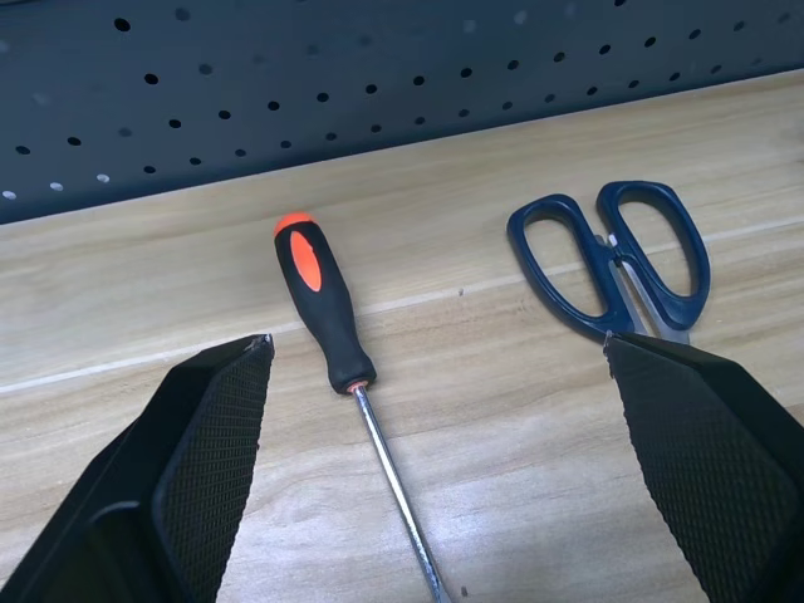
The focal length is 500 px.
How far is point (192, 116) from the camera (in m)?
0.253
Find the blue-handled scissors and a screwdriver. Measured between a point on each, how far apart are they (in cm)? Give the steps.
Blue-handled scissors: pixel (673, 313), depth ≈ 21.7 cm
Screwdriver: pixel (314, 279), depth ≈ 22.7 cm
Gap in the image plane ≈ 16.1 cm
Depth gap = 22.7 − 21.7 = 1.0 cm
Total distance = √(gap in the image plane² + depth gap²) = √(16.1² + 1.0²) = 16.1 cm
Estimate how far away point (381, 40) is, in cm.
23.8
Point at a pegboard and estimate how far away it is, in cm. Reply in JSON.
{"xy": [143, 97], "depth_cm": 23.8}
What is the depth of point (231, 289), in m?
0.245
